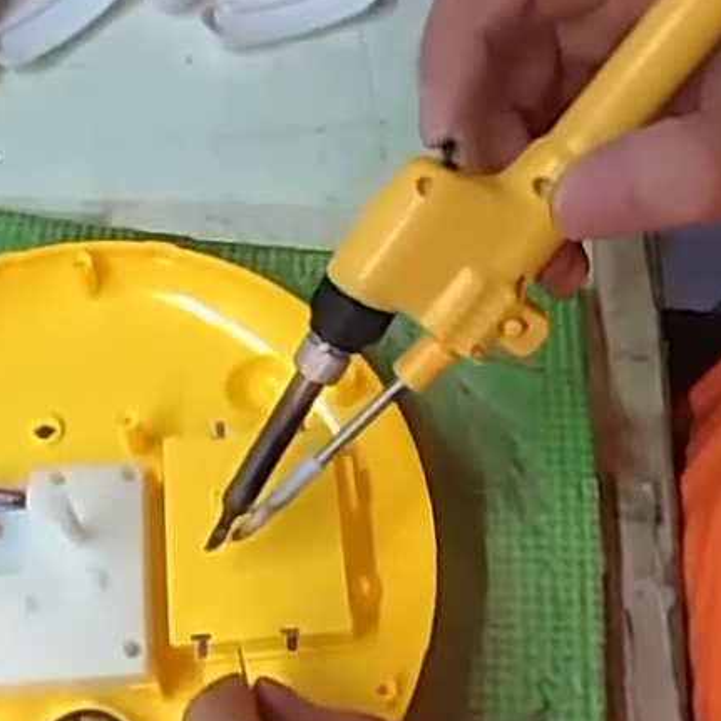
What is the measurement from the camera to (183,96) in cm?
43.0

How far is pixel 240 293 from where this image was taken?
348mm

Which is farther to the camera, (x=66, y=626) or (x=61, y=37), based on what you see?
(x=61, y=37)

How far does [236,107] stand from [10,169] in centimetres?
8.7

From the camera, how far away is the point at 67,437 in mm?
341

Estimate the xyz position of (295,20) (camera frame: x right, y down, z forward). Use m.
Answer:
(-0.026, -0.133, 0.443)

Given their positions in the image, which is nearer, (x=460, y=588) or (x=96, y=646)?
(x=96, y=646)

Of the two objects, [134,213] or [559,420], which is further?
[134,213]

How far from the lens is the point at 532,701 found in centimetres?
32.7

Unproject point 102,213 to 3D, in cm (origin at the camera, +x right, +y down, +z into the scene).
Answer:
(-9.3, -5.3, 40.5)

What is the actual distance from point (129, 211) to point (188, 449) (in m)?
0.119

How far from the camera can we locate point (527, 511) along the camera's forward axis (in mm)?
350

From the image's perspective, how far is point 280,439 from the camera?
28.3cm

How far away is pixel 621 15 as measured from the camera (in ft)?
0.867

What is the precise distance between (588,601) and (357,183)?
166mm

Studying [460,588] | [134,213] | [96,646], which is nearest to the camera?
[96,646]

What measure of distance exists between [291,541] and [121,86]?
0.205 meters

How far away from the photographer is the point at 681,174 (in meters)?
0.252

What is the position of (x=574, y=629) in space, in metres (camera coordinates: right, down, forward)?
(0.059, 0.074, 0.335)

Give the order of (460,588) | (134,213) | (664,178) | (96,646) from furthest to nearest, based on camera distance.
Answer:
(134,213), (460,588), (96,646), (664,178)

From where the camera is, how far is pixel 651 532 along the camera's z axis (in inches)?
14.32

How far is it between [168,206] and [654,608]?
20.8 centimetres
